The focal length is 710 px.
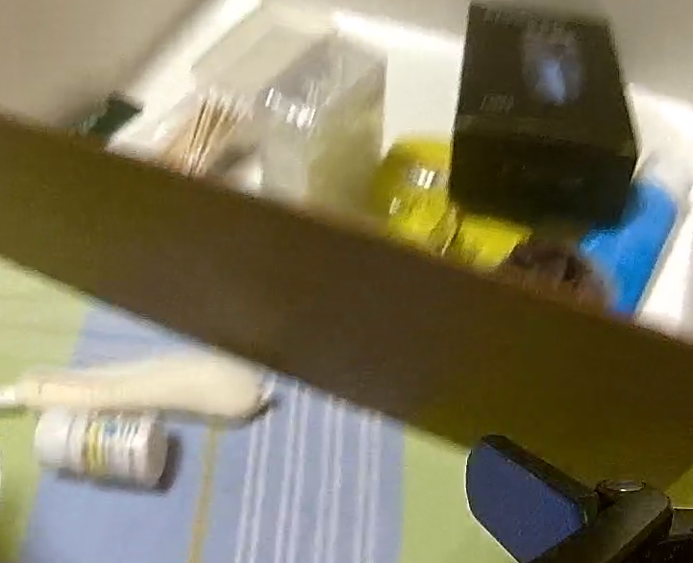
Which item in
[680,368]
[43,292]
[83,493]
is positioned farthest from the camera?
[43,292]

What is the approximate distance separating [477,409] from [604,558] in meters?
0.166

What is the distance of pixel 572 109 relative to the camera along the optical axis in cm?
28.8

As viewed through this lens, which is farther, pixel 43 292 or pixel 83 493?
pixel 43 292

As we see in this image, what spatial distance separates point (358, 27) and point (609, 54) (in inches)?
6.36

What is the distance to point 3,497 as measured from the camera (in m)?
0.261

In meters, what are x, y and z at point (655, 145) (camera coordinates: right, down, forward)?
(0.169, -0.072, 0.360)

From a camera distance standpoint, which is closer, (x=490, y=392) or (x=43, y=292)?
(x=490, y=392)

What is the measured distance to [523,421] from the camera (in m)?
0.232

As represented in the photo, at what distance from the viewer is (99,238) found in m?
0.262

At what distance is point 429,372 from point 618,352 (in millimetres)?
71

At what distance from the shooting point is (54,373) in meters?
0.283

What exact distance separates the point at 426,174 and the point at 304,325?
0.120 metres

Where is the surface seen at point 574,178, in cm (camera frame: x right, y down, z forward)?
(9.6, -4.2, 28.8)

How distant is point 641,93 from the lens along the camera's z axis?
15.01 inches

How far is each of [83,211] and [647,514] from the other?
22.0 centimetres

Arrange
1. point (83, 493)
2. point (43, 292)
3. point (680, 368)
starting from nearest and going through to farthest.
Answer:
1. point (680, 368)
2. point (83, 493)
3. point (43, 292)

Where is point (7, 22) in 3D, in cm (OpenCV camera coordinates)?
(-15.9, -12.6, 30.2)

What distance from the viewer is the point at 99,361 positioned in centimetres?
30.0

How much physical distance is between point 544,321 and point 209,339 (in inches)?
6.12

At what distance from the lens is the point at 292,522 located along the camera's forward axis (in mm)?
258

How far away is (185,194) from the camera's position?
210mm

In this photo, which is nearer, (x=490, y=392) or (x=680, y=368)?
(x=680, y=368)
